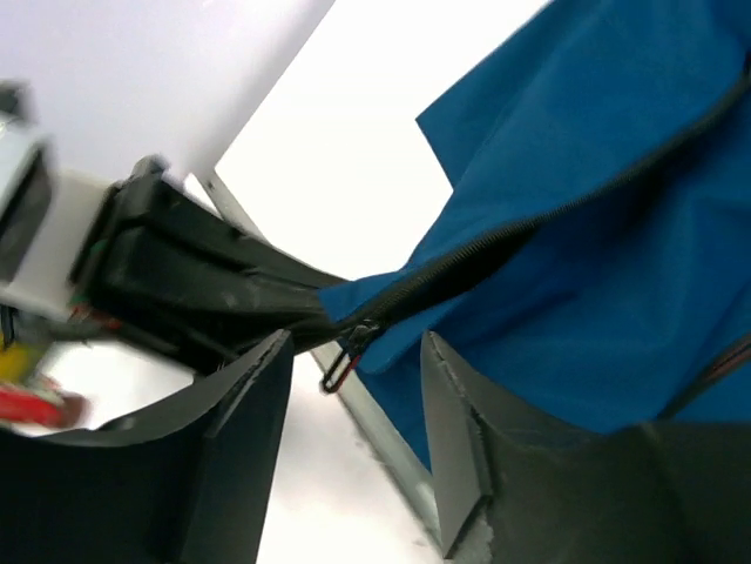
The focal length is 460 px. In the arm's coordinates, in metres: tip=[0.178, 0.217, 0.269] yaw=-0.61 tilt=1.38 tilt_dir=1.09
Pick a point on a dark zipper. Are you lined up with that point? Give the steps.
Dark zipper: pixel (387, 308)
Spot straight below the gripper: (554, 437)
Offset right in the image ≈ -0.014 m
Offset up in the image ≈ 0.029 m
Image right, in the arm's axes = (cos(yaw), sin(yaw)) = (cos(-0.61), sin(-0.61)) = (0.820, -0.573)
Image up, in the arm's axes = (-sin(yaw), cos(yaw)) = (0.573, 0.820)
Move = offset right × image right + offset up × image up = -0.014 × (0.820, -0.573) + 0.029 × (0.573, 0.820) = (0.005, 0.032) m
New position = tip + move = (0.178, 0.217) + (0.005, 0.032) = (0.183, 0.249) m
Length of the move = √(0.005² + 0.032²) = 0.032 m
Lined up (within 0.02 m)? 0.032 ≥ 0.02, so no
